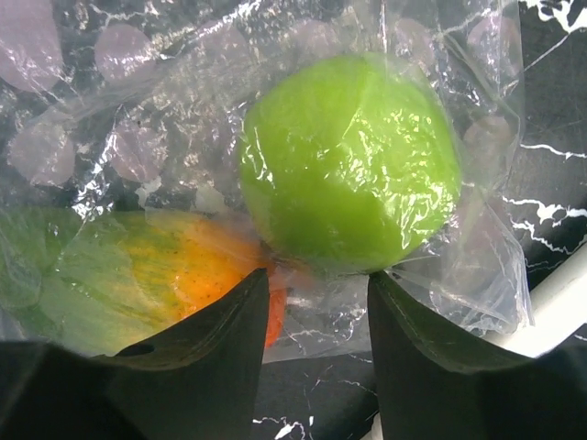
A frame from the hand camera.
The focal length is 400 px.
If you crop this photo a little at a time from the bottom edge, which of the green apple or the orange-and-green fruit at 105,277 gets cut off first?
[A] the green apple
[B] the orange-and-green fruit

B

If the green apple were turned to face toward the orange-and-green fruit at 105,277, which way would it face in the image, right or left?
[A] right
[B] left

B

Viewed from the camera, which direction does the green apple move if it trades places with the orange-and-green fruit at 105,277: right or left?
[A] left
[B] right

A

